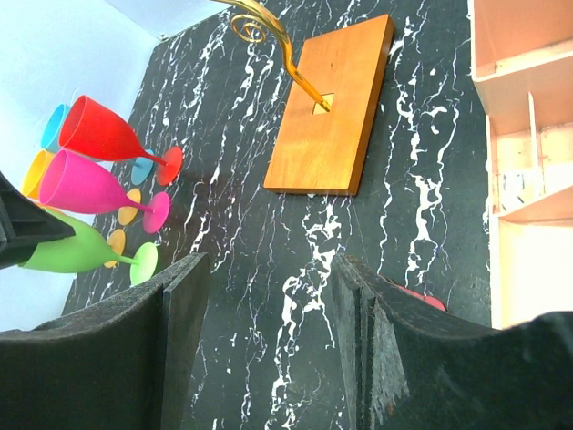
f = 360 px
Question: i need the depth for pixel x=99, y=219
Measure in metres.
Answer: 0.751 m

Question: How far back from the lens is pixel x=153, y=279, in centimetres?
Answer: 10.8 cm

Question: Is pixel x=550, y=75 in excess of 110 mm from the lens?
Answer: Yes

